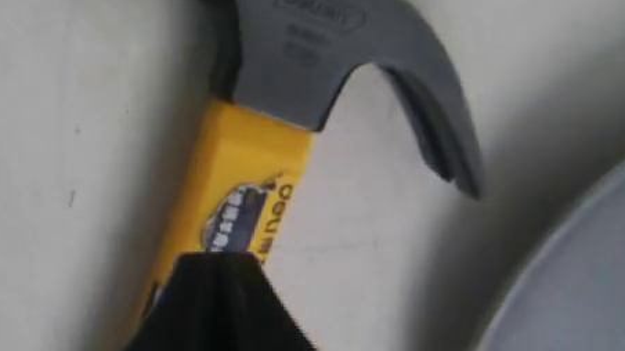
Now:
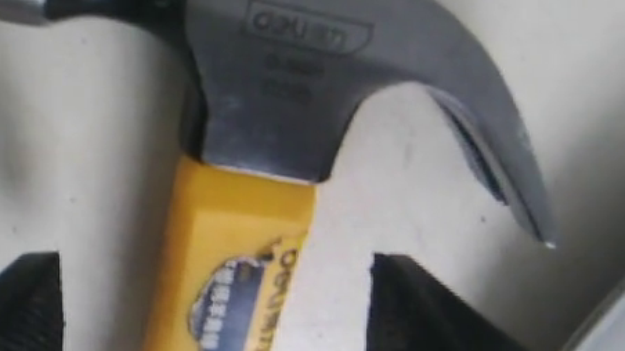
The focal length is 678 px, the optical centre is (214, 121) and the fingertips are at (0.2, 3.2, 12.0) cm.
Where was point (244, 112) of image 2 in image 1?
[268, 66]
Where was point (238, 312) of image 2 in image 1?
[241, 231]
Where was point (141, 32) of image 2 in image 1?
[196, 1]
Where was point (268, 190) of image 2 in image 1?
[277, 132]
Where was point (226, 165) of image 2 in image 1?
[248, 106]
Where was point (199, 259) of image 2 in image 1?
[218, 181]
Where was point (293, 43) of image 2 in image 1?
[310, 18]
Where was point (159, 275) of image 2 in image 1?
[182, 191]
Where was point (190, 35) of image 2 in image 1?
[237, 1]
